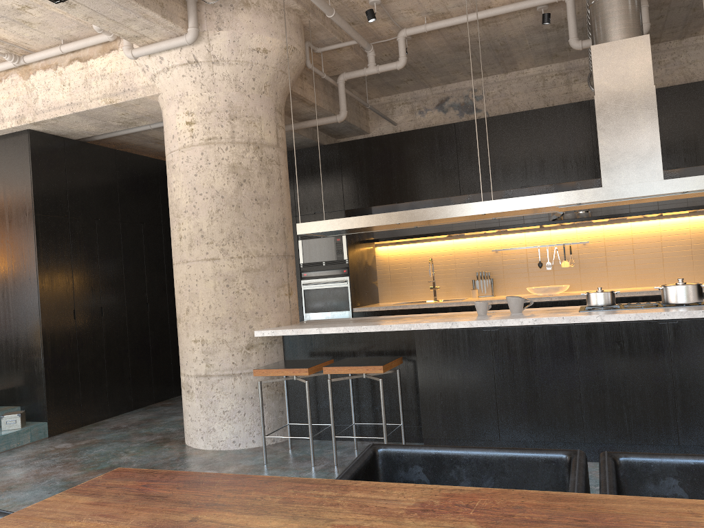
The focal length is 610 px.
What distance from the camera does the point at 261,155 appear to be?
16.9 feet

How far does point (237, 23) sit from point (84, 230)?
9.87 ft

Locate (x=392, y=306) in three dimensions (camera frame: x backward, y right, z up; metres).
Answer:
(-7.36, 0.49, -0.52)

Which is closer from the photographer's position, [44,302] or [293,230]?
[44,302]

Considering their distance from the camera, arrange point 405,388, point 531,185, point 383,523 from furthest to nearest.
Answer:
point 531,185 → point 405,388 → point 383,523

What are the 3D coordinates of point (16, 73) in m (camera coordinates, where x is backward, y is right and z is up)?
(-5.85, -3.22, 1.83)

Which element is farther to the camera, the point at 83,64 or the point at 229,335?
the point at 83,64

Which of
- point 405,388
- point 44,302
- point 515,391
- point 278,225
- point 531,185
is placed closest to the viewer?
point 515,391

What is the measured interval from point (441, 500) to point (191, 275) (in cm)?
396

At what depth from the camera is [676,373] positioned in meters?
3.76

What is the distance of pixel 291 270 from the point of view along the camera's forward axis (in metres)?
5.36

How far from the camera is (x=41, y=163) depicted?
6.09 meters

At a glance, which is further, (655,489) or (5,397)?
(5,397)

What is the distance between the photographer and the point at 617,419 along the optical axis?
12.7 ft

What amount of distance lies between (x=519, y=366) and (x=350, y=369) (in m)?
1.14

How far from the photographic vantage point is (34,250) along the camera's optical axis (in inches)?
235

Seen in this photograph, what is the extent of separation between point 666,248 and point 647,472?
20.2 feet

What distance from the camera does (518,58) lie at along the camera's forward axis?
732 centimetres

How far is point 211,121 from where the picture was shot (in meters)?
5.01

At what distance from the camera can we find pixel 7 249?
240 inches

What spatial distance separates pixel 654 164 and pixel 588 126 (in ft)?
8.61

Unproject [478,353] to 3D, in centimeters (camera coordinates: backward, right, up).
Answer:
(-421, 87, -61)

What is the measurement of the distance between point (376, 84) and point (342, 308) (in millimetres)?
2923
